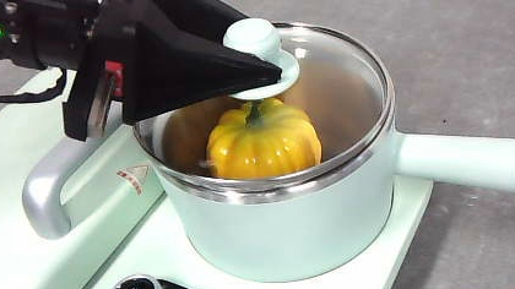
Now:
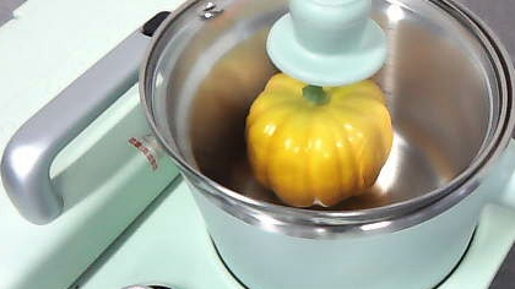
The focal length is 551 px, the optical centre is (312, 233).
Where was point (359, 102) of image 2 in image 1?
[289, 121]
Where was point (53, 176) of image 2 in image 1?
[62, 203]
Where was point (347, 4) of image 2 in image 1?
[262, 40]
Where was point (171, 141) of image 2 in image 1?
[152, 153]
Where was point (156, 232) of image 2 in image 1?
[145, 242]
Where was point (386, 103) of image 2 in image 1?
[310, 121]
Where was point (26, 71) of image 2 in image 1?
[27, 138]
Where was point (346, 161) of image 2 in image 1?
[285, 162]
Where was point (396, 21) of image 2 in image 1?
[307, 59]
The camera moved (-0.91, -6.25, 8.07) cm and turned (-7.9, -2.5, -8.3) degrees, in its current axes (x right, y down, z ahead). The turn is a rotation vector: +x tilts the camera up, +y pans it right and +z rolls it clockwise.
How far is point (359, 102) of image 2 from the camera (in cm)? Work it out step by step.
In image 1: (289, 121)
Lens distortion: small
Without the rotation = (289, 121) rotated by (7.9, 2.5, 8.3) degrees = (335, 39)
Shift in y = 39 - 102 = -63 px
Pixels from centre = 39 - 233 = -194 px
Depth = (focal length · move down - pixels from centre · move ahead) / shift = (551 · (-6.25) - (-194) · 8.07) / (-63) = (-3443.75 - (-1565.58)) / (-63) = -1878.17 / (-63) = 29.8 cm
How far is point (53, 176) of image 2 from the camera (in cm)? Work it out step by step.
In image 1: (62, 203)
Lens distortion: small
Without the rotation = (62, 203) rotated by (7.9, 2.5, 8.3) degrees = (98, 93)
Shift in y = 93 - 176 = -83 px
Pixels from centre = 93 - 233 = -140 px
Depth = (focal length · move down - pixels from centre · move ahead) / shift = (551 · (-6.25) - (-140) · 8.07) / (-83) = (-3443.75 - (-1129.8)) / (-83) = -2313.95 / (-83) = 27.9 cm
